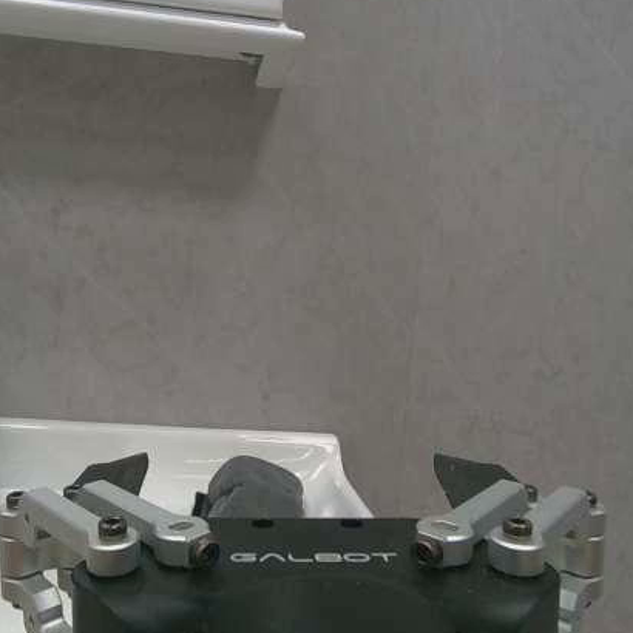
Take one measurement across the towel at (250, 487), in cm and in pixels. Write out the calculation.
Physical size ≈ 8.9 cm
Opposite edges: (207, 487), (303, 487)
Size in the image = 303 − 207 = 96 px
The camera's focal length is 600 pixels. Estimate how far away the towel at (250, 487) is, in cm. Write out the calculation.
Distance from the camera = focal length × physical size ÷ size in the image = 600 × 8.9 ÷ 96 = 55.6 cm
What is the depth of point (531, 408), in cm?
69.3
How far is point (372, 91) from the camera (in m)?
0.646
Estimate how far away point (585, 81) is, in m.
0.670
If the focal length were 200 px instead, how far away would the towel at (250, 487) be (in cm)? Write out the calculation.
Distance from the camera = focal length × physical size ÷ size in the image = 200 × 8.9 ÷ 96 = 18.5 cm
